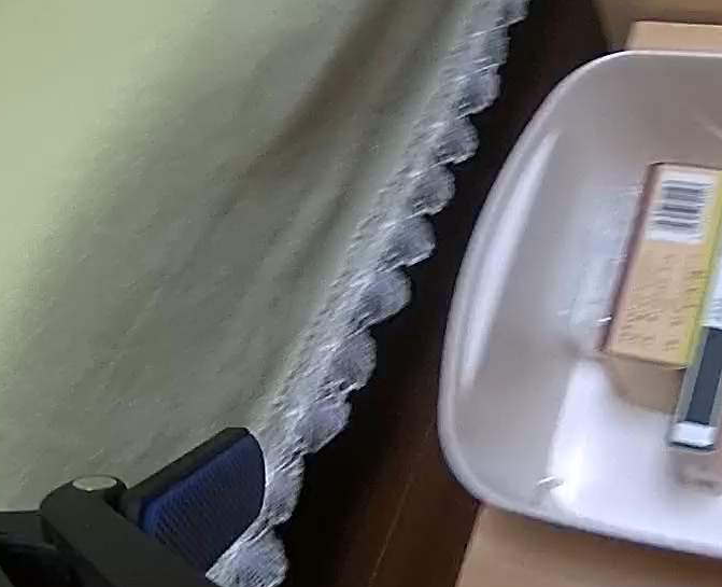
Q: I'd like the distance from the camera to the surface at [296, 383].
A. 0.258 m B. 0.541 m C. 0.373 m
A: B
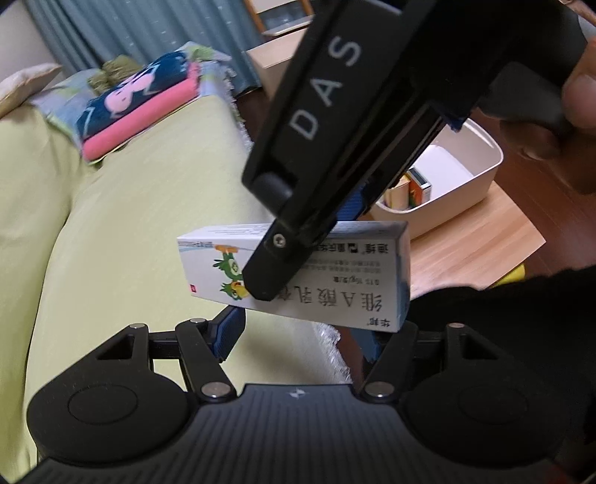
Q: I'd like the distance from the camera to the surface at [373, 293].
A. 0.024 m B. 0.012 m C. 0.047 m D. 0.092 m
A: D
